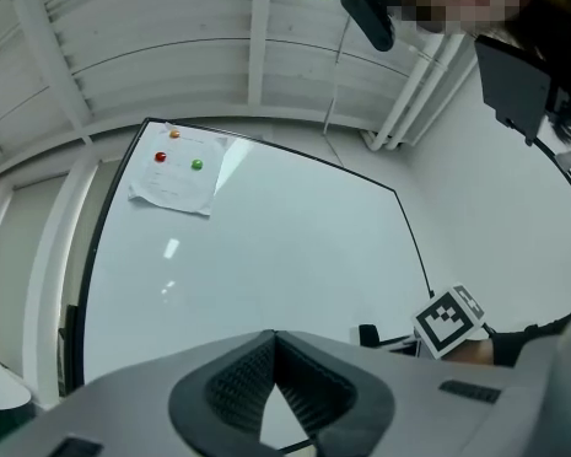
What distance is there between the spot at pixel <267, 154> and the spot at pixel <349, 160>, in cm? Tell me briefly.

Around 126.9 cm.

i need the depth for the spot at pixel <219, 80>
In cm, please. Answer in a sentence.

It's roughly 134.0 cm from the lens.

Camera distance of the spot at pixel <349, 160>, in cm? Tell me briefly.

Estimated at 164.9 cm.

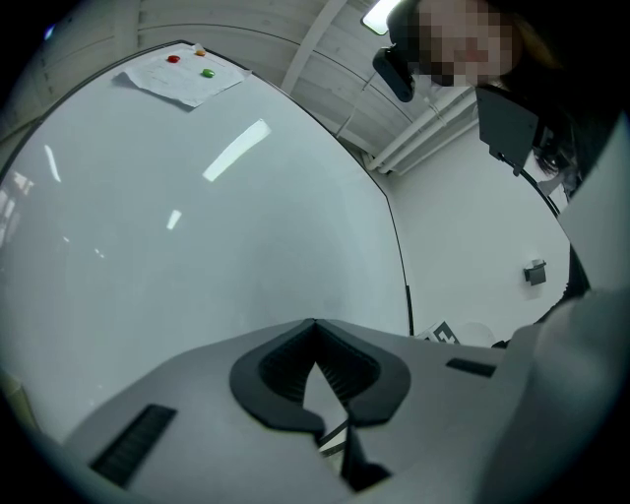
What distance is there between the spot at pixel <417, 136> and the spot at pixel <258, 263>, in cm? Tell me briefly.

Around 212.2 cm.

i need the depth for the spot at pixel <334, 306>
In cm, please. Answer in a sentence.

It's roughly 26.4 cm from the lens.

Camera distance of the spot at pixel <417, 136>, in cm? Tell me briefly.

Estimated at 124.9 cm.

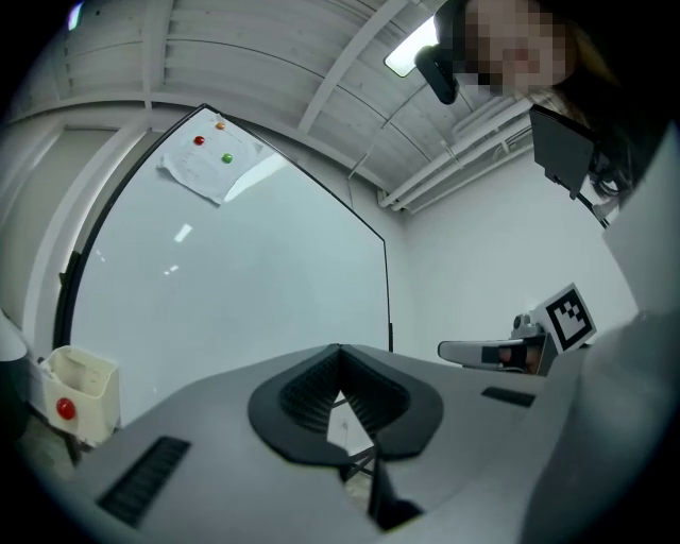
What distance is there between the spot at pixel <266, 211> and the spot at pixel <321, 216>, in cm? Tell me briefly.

Around 25.3 cm.

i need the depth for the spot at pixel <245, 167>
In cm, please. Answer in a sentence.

It's roughly 40.9 cm from the lens.

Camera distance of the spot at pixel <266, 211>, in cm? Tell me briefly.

Estimated at 44.7 cm.

